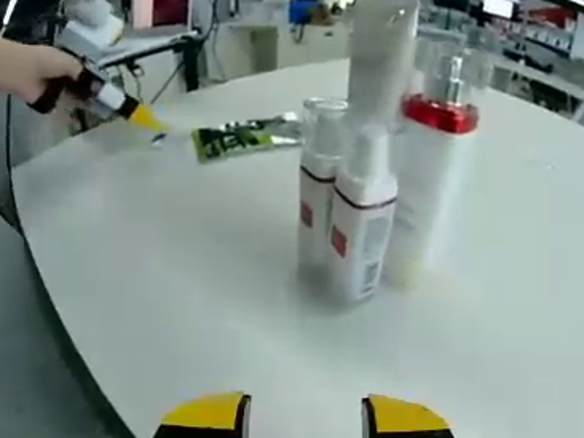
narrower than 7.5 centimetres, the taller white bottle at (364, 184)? Yes.
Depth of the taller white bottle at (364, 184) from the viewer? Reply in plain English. About 16.3 centimetres from the camera.
